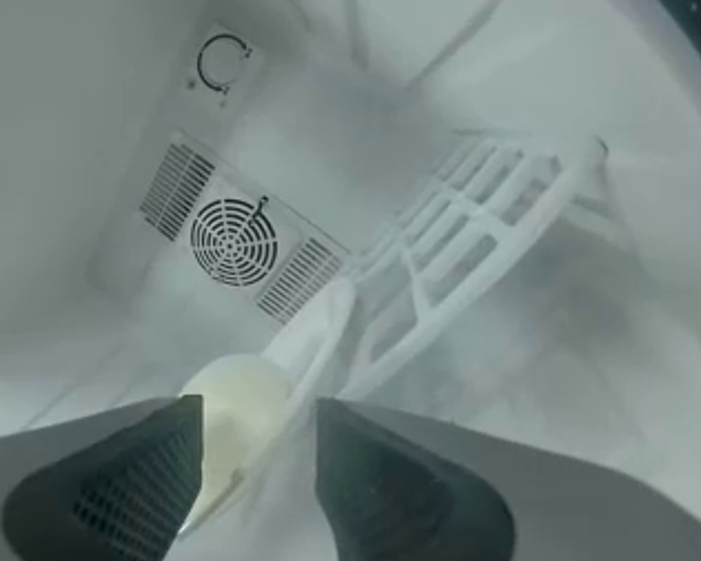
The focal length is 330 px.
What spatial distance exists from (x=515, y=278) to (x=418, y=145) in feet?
0.45

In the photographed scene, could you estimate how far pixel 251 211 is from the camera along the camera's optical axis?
0.26 metres

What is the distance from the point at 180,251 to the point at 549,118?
0.968 feet

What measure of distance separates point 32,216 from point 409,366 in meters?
0.35

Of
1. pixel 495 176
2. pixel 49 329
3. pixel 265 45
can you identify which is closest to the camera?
pixel 495 176

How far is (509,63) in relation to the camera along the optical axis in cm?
7.8

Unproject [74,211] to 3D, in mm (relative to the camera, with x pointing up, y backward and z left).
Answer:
(56, -228, 242)

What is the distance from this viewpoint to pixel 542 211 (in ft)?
0.30

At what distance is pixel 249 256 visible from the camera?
0.28m

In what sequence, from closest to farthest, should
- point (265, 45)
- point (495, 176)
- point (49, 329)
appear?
point (495, 176) → point (265, 45) → point (49, 329)

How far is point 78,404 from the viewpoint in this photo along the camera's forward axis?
0.764 feet

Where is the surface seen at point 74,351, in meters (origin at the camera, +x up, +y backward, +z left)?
(-0.080, -0.258, 0.263)

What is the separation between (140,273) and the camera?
0.985 ft

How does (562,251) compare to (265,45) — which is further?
(562,251)

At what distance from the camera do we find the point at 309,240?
278mm

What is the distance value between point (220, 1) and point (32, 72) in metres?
0.15

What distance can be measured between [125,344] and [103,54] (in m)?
0.29

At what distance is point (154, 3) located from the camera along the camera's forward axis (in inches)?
5.85

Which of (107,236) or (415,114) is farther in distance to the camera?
(107,236)

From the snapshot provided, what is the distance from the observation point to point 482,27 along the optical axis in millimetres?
70

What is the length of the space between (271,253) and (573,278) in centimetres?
24.5

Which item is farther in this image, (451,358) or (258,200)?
(451,358)

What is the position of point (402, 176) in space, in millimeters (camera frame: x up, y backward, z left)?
(78, -254, -42)
